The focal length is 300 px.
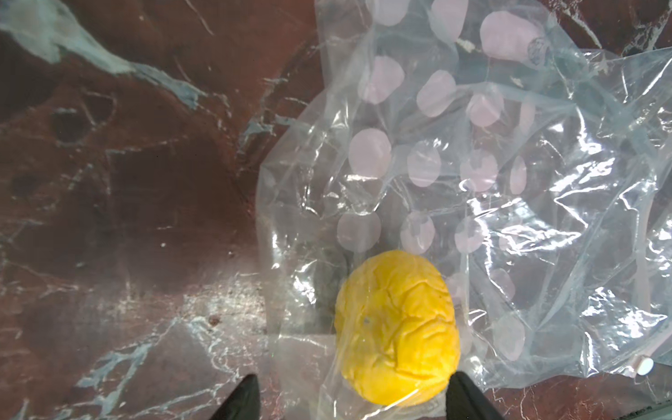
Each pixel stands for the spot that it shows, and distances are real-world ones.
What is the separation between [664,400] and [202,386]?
0.61m

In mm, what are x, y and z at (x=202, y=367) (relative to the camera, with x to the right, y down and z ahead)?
(-68, 75, 158)

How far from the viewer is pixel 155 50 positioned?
130mm

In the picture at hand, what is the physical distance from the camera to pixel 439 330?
5.29 inches

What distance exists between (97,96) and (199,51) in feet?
0.14

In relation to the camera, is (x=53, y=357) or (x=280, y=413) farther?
(x=280, y=413)

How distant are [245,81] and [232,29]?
0.067ft

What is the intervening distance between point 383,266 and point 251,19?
0.12m

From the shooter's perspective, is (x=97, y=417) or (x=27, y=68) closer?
(x=27, y=68)

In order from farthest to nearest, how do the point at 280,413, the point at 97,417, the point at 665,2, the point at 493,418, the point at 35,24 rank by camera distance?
the point at 665,2
the point at 280,413
the point at 97,417
the point at 35,24
the point at 493,418

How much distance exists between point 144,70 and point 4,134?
0.05 m

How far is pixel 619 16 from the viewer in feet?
0.76

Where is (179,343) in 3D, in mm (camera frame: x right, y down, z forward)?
(-76, 61, 152)

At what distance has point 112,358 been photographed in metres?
0.14

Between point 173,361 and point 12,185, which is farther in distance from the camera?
point 173,361

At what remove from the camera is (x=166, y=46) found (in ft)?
0.43

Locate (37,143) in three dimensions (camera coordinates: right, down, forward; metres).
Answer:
(-0.113, -0.023, 0.123)

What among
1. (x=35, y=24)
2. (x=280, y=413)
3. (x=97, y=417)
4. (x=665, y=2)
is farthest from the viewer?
(x=665, y=2)

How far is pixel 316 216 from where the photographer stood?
0.17 meters

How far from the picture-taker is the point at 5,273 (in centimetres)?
12.5

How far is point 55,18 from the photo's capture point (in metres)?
0.12

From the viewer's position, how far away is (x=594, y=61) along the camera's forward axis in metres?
0.23
